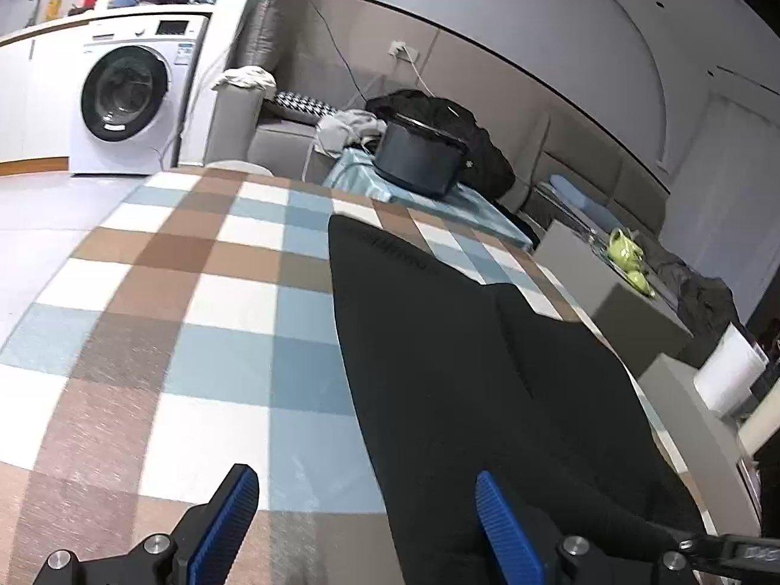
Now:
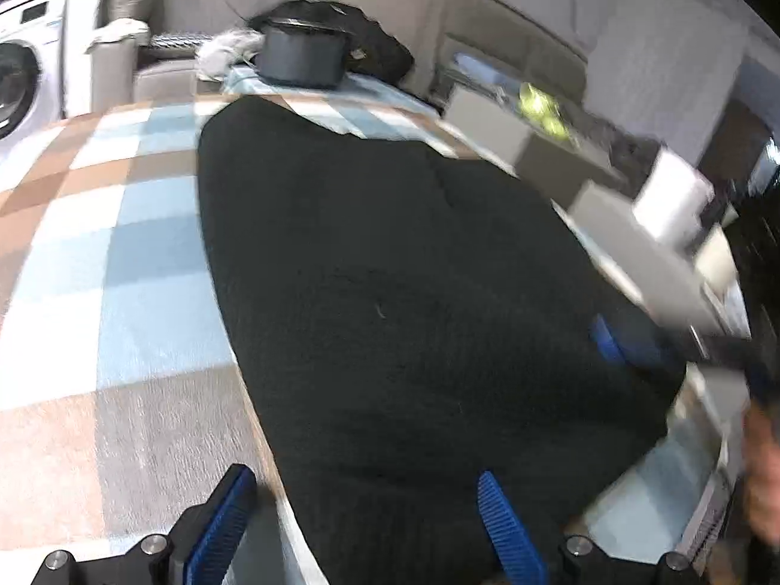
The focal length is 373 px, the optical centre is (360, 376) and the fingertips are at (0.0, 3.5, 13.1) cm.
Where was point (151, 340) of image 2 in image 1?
[319, 475]
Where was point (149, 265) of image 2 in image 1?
[309, 394]
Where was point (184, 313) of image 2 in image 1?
[343, 455]
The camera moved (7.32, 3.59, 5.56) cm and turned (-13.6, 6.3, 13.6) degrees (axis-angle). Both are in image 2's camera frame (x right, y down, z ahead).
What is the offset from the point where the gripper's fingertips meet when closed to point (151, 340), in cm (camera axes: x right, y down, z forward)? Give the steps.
In image 1: (319, 475)
Lens distortion: too large to triangulate
Depth ≈ 18.3 cm
Right of the camera ≈ -11.6 cm
Down from the camera ≈ -2.0 cm
From the fingertips = (right, down, depth) - fingertips = (-11.6, -2.0, 18.3) - (0.0, 3.5, 13.1) = (-11.6, -5.5, 5.2) cm
Would closing now pinch that exact spot? no
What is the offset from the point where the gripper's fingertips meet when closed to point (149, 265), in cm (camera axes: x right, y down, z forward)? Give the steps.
In image 1: (309, 394)
Lens distortion: too large to triangulate
Depth ≈ 21.5 cm
Right of the camera ≈ -14.3 cm
Down from the camera ≈ -7.5 cm
From the fingertips = (right, down, depth) - fingertips = (-14.3, -7.5, 21.5) - (0.0, 3.5, 13.1) = (-14.3, -11.0, 8.4) cm
Would closing now pinch that exact spot? no
